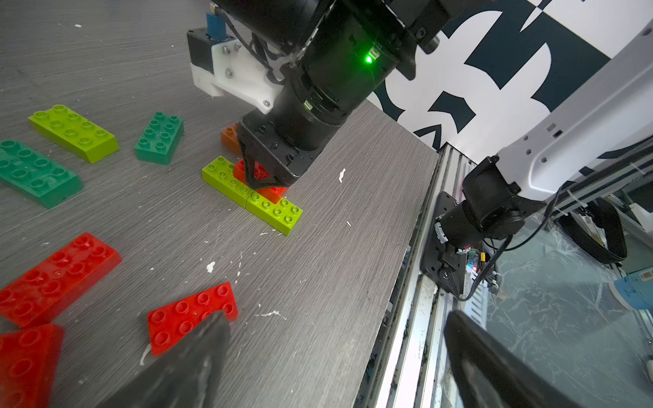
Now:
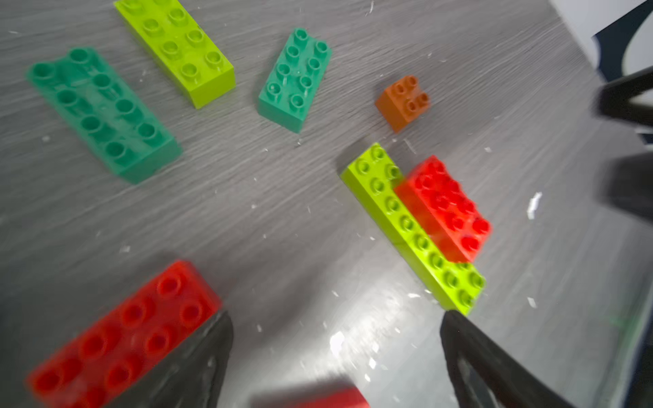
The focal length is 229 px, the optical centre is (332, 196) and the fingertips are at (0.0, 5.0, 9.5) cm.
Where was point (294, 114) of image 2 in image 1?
[160, 152]
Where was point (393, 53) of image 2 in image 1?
[231, 116]
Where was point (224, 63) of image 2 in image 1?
[108, 134]
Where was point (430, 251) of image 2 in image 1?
[261, 200]
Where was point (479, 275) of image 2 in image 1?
[296, 207]
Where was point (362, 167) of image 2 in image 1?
[209, 169]
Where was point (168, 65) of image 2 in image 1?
[69, 140]
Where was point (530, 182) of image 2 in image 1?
[337, 164]
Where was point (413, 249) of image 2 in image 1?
[250, 201]
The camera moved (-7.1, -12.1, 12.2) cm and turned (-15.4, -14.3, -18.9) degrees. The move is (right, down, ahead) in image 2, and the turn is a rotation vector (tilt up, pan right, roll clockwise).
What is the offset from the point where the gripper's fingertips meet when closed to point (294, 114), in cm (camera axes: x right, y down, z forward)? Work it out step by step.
Same point in image 1: (160, 152)
Lens distortion: small
Corrected for the turn = (160, 152) rotated by (15.4, 14.3, 18.9) degrees = (254, 49)
Shift in y = 49 − 114 = -65 px
Pixels from centre = 49 − 196 = -147 px
Depth = (focal length × move down − pixels from centre × move ahead) ÷ shift = (229 × (-12.1) − (-147) × 12.2) ÷ (-65) = (-2770.9 − (-1793.4)) ÷ (-65) = -977.5 ÷ (-65) = 15.0 cm
Right of the camera ≈ -2.5 cm
Down from the camera ≈ -5.1 cm
Offset = (right, down, depth) − fingertips = (-2.5, -5.1, 15.0) − (0.0, 5.0, 9.5) = (-2.5, -10.1, 5.5) cm
Between the fingers? no
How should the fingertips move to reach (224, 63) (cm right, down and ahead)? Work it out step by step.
Same point in image 1: (108, 134)
Lens distortion: small
Corrected for the turn = (108, 134) rotated by (15.4, 14.3, 18.9) degrees = (214, 19)
Shift in y = 19 − 63 = -44 px
Pixels from centre = 19 − 196 = -177 px
Depth = (focal length × move down − pixels from centre × move ahead) ÷ shift = (229 × (-12.1) − (-177) × 12.2) ÷ (-44) = (-2770.9 − (-2159.4)) ÷ (-44) = -611.5 ÷ (-44) = 13.9 cm
Right of the camera ≈ -6.6 cm
Down from the camera ≈ -7.6 cm
Offset = (right, down, depth) − fingertips = (-6.6, -7.6, 13.9) − (0.0, 5.0, 9.5) = (-6.6, -12.6, 4.4) cm
Between the fingers? no
